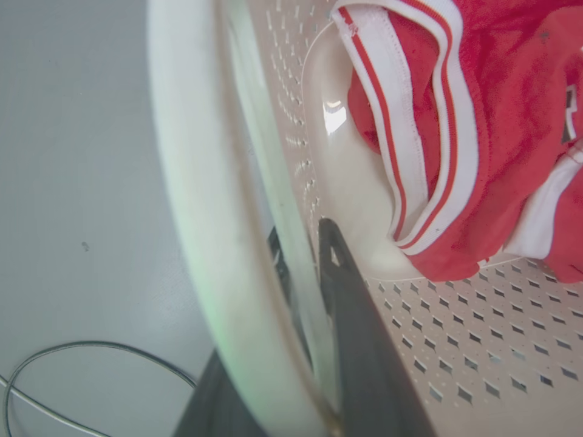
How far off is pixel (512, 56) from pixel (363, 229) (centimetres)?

15.6

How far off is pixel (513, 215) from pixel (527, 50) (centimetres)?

9.9

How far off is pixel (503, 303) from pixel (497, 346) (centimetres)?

3.8

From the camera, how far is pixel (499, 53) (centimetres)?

15.6

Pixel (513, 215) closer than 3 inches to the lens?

No

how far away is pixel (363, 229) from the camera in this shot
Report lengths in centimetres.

25.3

